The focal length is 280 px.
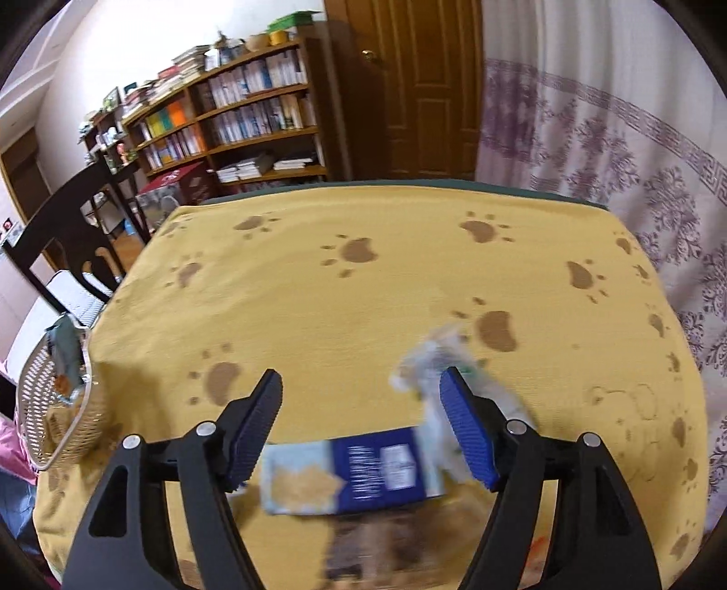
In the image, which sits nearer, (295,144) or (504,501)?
(504,501)

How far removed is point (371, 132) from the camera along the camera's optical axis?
1.426m

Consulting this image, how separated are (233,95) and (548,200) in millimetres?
1684

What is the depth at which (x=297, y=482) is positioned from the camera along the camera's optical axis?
151 millimetres

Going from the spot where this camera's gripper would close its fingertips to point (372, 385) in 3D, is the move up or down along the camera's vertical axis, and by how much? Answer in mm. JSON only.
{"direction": "down", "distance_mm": 30}

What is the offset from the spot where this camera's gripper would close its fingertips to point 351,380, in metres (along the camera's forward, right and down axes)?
(0.084, -0.009, 0.027)

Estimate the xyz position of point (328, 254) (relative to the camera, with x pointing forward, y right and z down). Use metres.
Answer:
(0.308, -0.036, -0.050)

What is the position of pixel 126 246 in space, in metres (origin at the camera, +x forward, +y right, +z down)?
(2.023, -2.338, -0.525)

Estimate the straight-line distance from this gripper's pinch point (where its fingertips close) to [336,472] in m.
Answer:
0.080

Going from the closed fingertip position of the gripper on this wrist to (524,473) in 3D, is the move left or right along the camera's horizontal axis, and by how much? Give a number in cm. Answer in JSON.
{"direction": "right", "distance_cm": 4.1}

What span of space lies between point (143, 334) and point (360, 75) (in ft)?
5.136

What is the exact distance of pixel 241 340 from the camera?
24.7 cm

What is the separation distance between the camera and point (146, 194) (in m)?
1.392

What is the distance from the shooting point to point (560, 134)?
60.8 centimetres

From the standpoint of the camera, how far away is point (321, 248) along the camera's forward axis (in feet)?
1.036

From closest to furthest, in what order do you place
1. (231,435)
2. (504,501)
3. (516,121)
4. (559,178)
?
(504,501) → (231,435) → (559,178) → (516,121)

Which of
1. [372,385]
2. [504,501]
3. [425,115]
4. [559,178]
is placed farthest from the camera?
[425,115]

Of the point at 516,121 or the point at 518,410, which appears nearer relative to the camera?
the point at 518,410

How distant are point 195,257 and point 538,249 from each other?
0.438 meters

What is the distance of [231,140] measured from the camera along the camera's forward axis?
55.98 inches

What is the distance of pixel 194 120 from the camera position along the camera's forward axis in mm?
1260

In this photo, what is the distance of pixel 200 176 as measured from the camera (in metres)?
1.465

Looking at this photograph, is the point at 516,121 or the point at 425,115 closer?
the point at 516,121

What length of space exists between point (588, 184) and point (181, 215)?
1003 millimetres

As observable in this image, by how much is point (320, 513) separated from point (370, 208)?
0.337 m

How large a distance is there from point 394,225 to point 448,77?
1365 millimetres

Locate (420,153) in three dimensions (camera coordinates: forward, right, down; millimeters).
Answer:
(1458, 344, -858)
